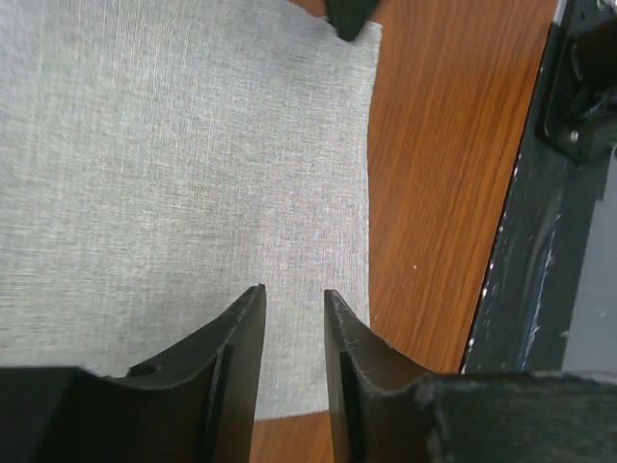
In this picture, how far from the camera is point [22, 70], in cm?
approx. 18.1 centimeters
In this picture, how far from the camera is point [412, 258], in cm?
approx. 27.8 centimeters
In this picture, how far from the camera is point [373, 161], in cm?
approx. 26.9 centimeters
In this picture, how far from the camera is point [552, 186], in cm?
approx. 35.3 centimeters
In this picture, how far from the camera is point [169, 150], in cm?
approx. 20.6 centimeters
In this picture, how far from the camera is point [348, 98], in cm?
approx. 26.1 centimeters
